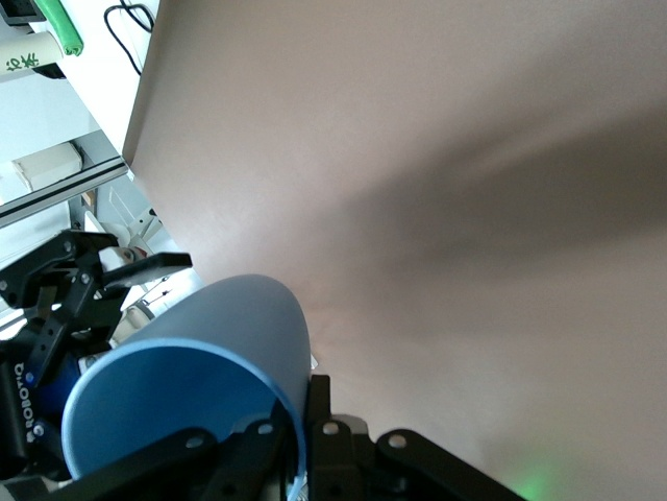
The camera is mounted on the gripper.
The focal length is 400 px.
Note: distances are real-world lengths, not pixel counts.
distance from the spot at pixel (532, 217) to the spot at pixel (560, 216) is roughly 2.4 centimeters
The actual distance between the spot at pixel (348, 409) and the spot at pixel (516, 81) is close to 77.3 centimeters.
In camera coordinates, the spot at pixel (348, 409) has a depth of 90.2 centimeters.
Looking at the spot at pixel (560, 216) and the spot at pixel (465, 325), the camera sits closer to the spot at pixel (560, 216).
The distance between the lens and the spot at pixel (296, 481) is 12.3 centimeters.
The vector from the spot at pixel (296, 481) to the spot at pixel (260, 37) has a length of 49.2 centimeters.
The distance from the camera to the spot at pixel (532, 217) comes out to 36.0 centimeters.
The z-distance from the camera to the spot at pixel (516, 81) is 31.0 centimeters.
